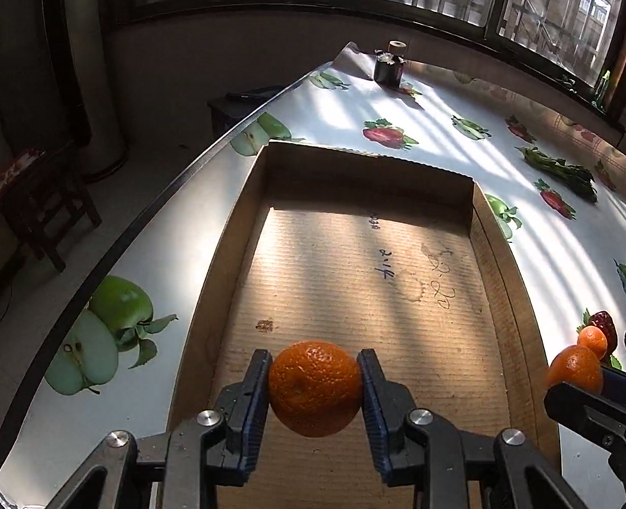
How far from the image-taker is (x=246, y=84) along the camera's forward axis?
4.310 feet

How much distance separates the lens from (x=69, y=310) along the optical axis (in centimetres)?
16.7

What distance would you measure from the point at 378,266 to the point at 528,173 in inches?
13.89

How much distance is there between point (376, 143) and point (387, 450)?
14.14 inches

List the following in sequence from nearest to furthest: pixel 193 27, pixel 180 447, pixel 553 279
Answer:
pixel 180 447 → pixel 553 279 → pixel 193 27

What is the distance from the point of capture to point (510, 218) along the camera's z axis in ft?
0.972

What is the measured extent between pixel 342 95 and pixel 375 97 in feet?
0.217

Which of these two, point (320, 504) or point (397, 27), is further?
point (397, 27)

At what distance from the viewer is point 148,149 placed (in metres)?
1.708

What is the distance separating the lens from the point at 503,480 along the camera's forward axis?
49 millimetres

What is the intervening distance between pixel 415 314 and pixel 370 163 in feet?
0.470

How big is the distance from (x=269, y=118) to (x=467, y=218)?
0.798 feet

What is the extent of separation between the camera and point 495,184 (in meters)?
0.341

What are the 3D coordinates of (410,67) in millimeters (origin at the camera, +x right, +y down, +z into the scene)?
(212, -419, 574)

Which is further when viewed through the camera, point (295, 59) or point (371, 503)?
point (295, 59)

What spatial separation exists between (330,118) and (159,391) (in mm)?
382

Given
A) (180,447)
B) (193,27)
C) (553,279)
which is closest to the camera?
(180,447)

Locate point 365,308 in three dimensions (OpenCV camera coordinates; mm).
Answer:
(35, 36, 202)

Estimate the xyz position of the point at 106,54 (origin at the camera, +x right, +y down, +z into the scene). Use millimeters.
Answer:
(-1193, -1192, 1229)

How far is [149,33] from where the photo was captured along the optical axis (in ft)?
3.769

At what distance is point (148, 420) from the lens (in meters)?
0.140

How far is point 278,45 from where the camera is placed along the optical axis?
3.746 feet

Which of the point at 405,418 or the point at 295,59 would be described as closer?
the point at 405,418
